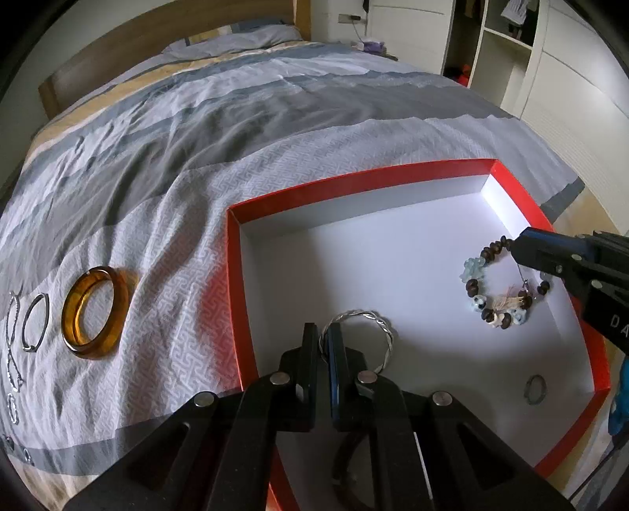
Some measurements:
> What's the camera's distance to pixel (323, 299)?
134 millimetres
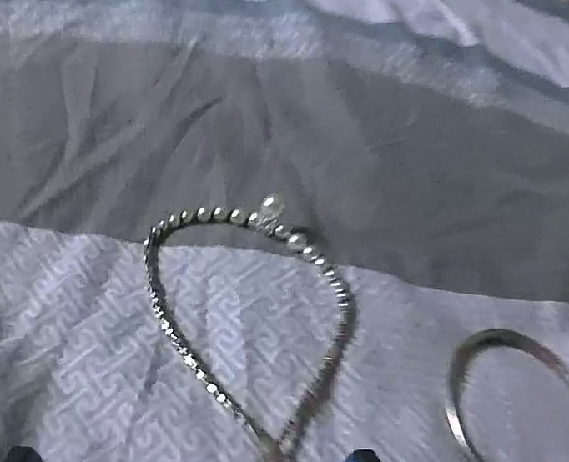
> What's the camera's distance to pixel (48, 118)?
206 millimetres
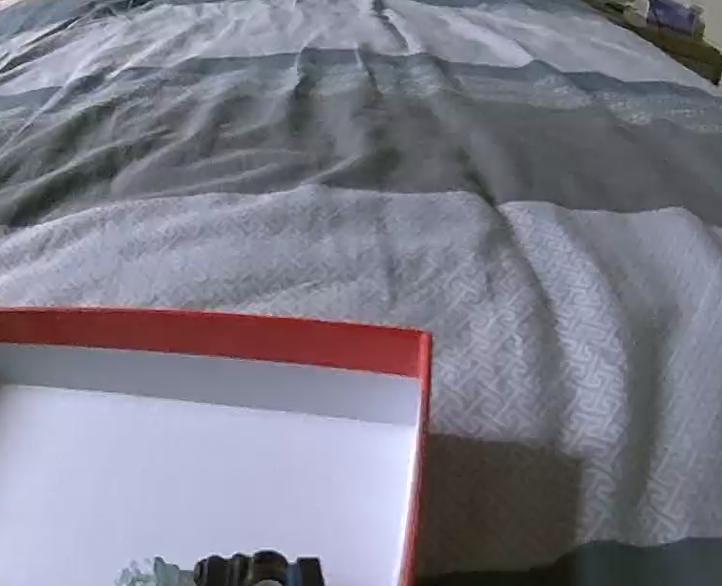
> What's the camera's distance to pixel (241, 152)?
315 millimetres
